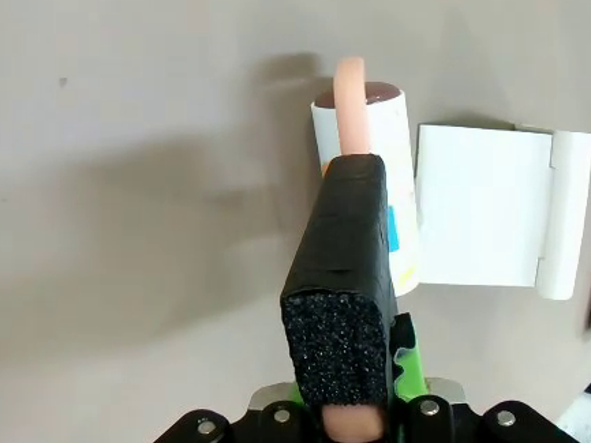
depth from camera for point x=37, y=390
181 millimetres

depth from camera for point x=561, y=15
408 millimetres

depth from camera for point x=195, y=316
224 millimetres

